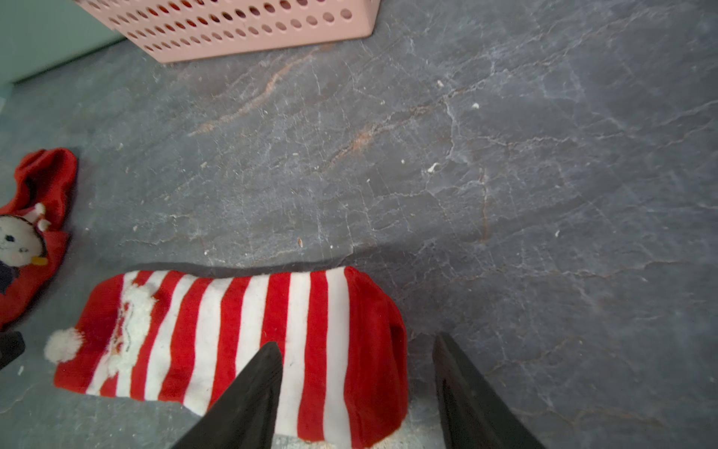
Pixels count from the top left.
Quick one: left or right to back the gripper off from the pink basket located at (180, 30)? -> right
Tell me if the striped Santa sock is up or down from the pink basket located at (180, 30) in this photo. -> down
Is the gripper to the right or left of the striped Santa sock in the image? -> right
